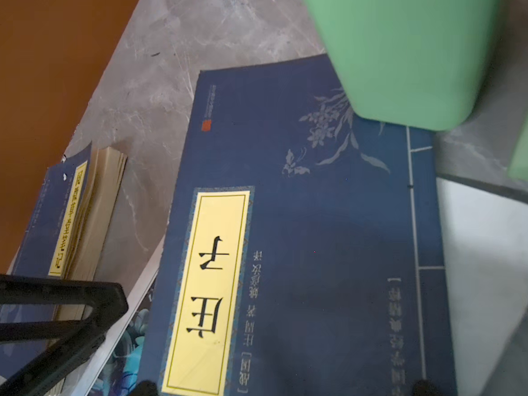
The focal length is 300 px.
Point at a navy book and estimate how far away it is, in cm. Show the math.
Pixel: (305, 289)
Edge pixels: (167, 234), (446, 291)
Size in the image = sqrt((446 - 167)^2 + (291 - 234)^2) = 285 px
Real size: about 13.5 cm
Distance from the camera = focal length * real size / size in the image = 300 * 13.5 / 285 = 14.2 cm
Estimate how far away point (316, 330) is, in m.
0.124
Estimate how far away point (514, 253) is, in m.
0.107
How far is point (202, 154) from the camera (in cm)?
17.5
